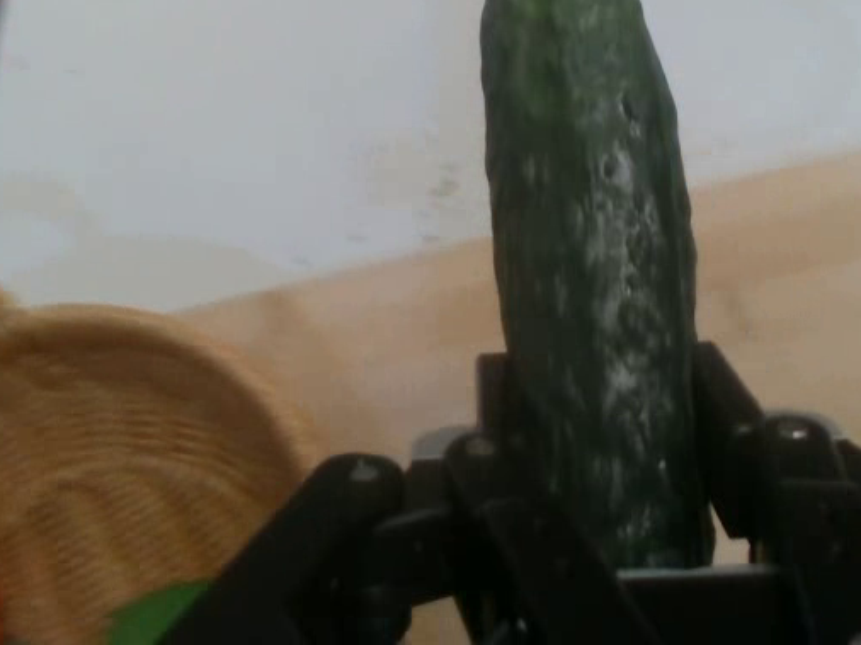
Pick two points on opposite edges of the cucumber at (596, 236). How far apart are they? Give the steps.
Real size ≈ 3.2 cm
Edges: (494, 245), (689, 228)
Size in pixels = √((689 − 494)² + (245 − 228)²) = 196 px
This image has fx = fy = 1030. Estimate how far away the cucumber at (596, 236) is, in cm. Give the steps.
Depth = focal length × real size ÷ size in pixels = 1030 × 3.2 ÷ 196 = 16.8 cm
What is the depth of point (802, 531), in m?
0.107
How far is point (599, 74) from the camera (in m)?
0.170
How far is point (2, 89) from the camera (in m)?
0.578
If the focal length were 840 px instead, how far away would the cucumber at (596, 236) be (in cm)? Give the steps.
Depth = focal length × real size ÷ size in pixels = 840 × 3.2 ÷ 196 = 13.7 cm
